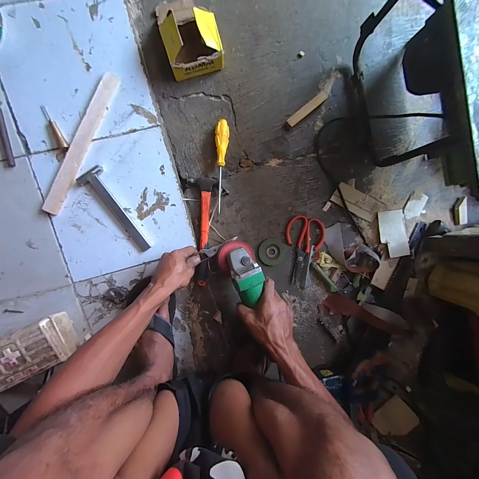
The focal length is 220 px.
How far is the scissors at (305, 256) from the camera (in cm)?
56.5
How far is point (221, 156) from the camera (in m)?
0.509
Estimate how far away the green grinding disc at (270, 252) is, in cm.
55.9
